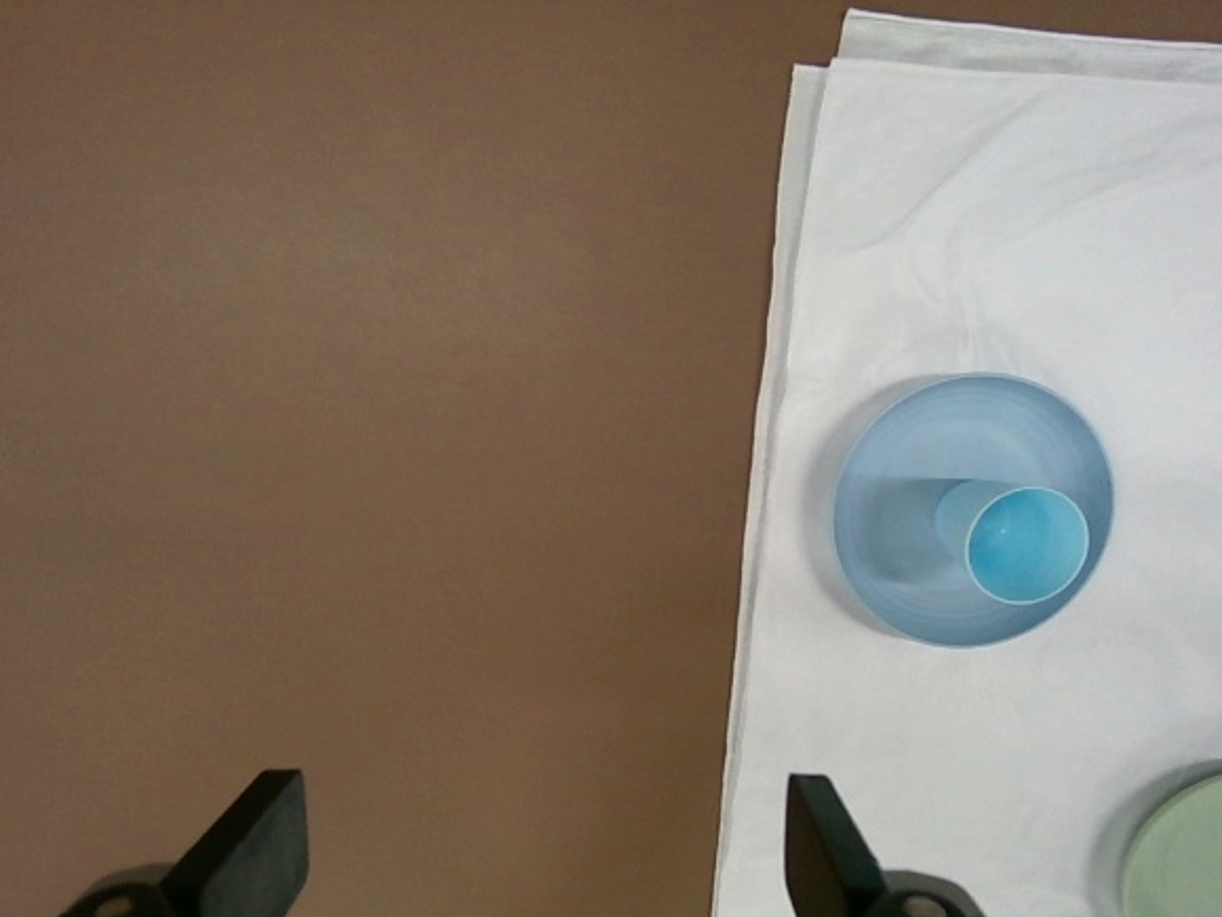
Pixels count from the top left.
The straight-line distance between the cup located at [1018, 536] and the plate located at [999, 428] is 7.8 centimetres.
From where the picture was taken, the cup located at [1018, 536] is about 56.9 centimetres away.
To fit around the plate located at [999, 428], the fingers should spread 19.8 centimetres.
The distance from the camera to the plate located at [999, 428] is 58.4 centimetres.
